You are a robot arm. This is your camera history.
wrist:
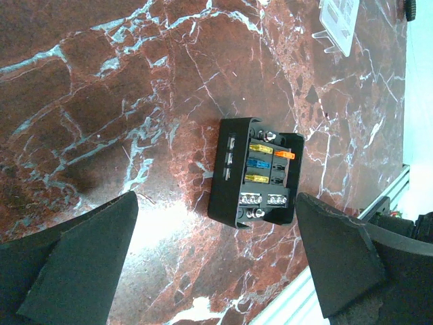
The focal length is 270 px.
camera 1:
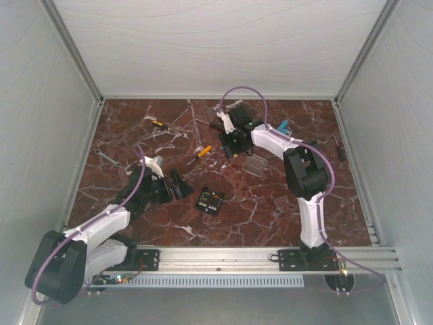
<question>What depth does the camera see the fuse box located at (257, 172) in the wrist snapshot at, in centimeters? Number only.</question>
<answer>22.2</answer>
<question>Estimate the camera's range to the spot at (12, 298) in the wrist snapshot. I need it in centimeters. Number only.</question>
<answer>6.2</answer>
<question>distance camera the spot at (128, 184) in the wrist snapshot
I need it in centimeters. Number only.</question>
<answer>17.2</answer>
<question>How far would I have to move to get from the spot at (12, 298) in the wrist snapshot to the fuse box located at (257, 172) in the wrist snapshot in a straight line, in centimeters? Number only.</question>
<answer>18.2</answer>
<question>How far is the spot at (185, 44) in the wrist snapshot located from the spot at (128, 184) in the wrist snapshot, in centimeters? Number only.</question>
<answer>10.8</answer>
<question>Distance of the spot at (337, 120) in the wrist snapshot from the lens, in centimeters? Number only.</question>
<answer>37.8</answer>
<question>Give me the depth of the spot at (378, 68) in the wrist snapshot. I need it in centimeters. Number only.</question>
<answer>47.3</answer>
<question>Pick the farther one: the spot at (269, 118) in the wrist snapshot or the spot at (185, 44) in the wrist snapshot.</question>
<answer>spot at (269, 118) in the wrist snapshot</answer>
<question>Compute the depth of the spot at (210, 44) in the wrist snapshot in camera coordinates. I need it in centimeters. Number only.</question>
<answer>20.8</answer>
